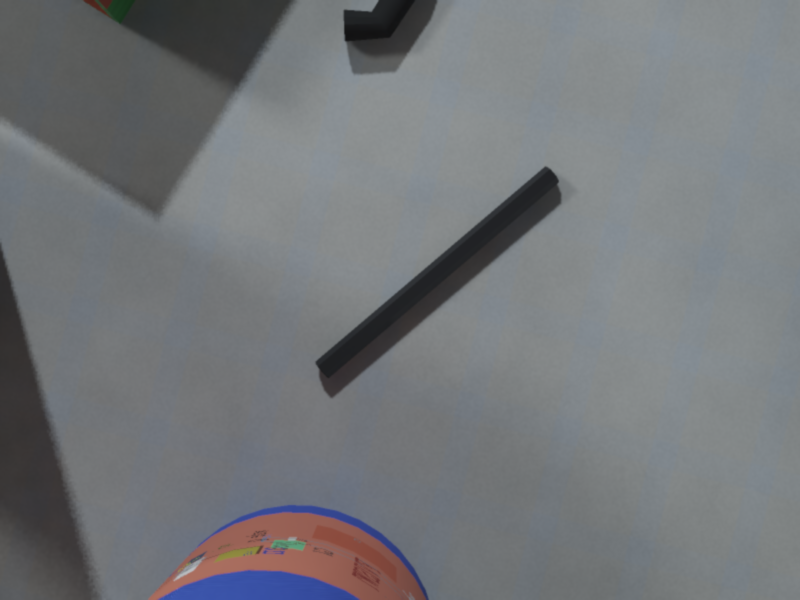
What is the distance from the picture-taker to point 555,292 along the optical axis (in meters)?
0.353

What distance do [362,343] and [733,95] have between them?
9.9 cm

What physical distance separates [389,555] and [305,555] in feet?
0.174

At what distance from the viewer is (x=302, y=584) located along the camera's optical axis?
9.83 inches

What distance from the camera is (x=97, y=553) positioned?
35.2cm

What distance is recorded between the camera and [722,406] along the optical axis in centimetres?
35.3

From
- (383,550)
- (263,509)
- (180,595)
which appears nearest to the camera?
(180,595)

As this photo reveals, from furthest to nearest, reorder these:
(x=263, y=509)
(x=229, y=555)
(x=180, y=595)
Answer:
(x=263, y=509) → (x=229, y=555) → (x=180, y=595)

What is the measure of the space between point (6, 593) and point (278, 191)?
107mm

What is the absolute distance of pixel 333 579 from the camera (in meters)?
0.263

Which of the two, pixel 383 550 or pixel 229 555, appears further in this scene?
pixel 383 550

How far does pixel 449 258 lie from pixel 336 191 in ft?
0.096

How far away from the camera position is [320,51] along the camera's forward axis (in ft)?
1.161

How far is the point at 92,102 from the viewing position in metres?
0.354

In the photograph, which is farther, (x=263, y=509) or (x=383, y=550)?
(x=263, y=509)

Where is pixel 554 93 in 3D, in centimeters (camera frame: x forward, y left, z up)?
(35.4, -3.4, 4.6)

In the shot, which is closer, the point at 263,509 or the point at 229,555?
the point at 229,555

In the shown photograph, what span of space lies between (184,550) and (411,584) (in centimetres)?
5.8

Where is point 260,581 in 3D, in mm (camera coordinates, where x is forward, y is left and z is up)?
(247, 22, -44)

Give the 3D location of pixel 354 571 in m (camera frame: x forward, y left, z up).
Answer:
(0.280, 0.008, -0.048)

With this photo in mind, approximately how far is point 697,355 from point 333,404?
81 millimetres

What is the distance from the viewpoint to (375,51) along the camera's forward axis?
354 millimetres

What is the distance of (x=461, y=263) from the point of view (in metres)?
0.351
